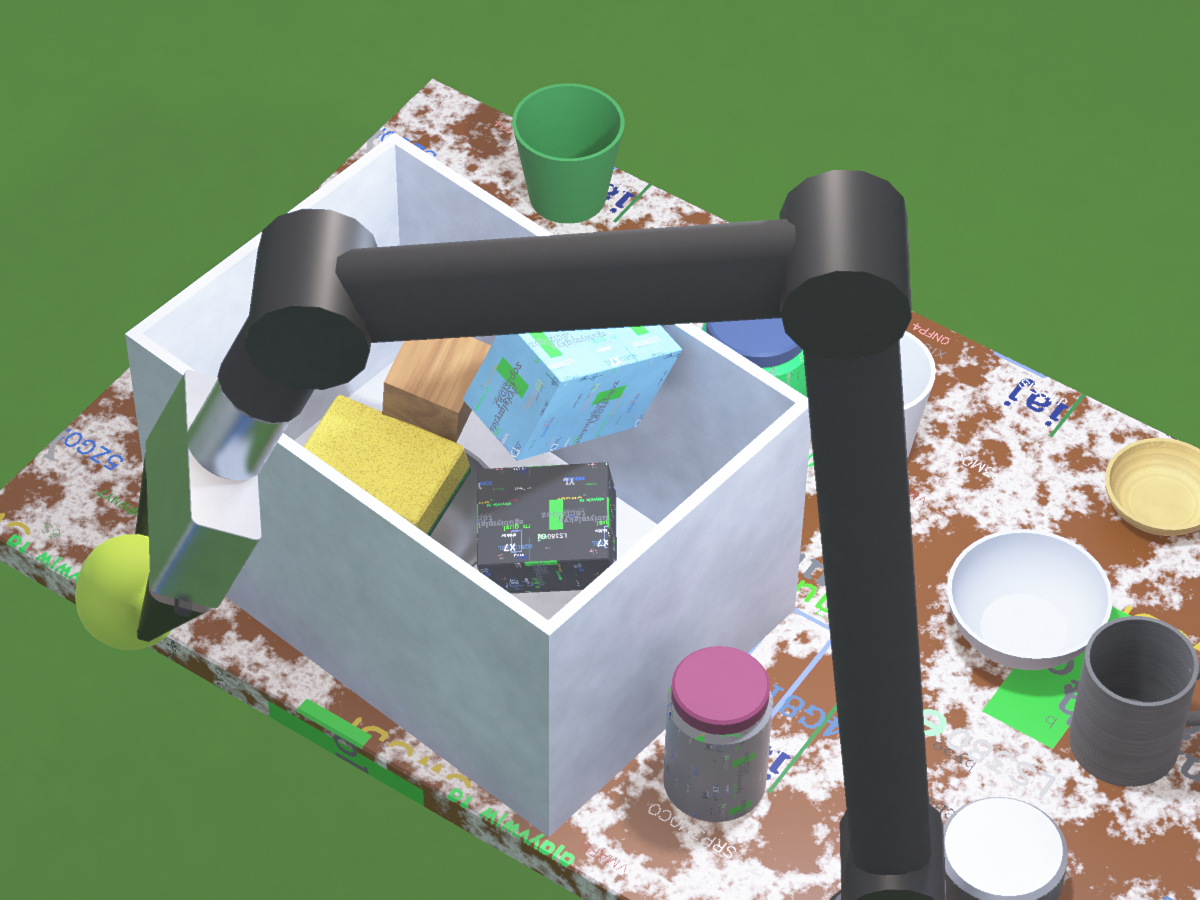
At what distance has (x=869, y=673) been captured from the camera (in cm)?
194.9

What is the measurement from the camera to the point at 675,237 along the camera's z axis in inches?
68.49

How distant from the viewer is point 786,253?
171.7cm

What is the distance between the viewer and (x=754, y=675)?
7.314ft

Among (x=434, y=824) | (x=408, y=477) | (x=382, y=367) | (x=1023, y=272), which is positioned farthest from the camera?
(x=1023, y=272)

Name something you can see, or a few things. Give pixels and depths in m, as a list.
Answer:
- box (569, 385): 2.214 m
- bowl (1028, 598): 2.414 m

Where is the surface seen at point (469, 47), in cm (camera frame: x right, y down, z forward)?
(-14.7, -45.2, 383.3)

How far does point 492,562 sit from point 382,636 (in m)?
0.101

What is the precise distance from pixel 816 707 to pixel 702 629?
0.113 metres

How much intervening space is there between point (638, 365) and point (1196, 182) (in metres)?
1.593

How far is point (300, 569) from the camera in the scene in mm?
2303

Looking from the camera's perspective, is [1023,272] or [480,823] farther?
[1023,272]

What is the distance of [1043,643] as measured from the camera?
94.03 inches

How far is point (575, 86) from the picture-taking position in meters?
2.643

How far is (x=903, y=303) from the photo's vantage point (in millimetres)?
1702

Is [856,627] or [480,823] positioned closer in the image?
[856,627]

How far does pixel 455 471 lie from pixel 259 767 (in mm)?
867

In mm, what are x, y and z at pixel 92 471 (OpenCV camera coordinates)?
(-370, 16, 2486)
